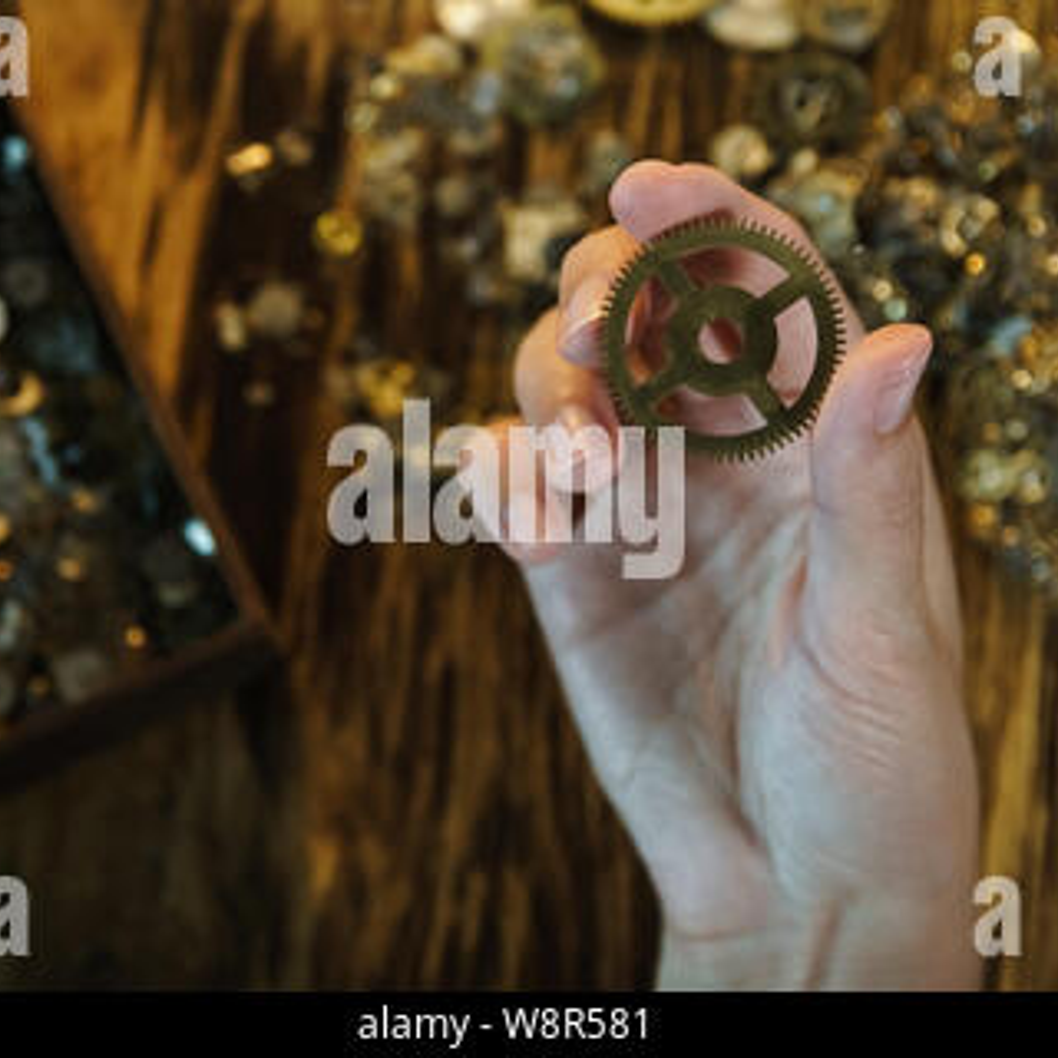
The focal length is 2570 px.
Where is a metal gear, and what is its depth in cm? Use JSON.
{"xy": [732, 312], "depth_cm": 54.3}
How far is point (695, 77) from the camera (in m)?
0.711
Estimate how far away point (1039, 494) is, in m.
0.670
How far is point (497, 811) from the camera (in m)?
0.674
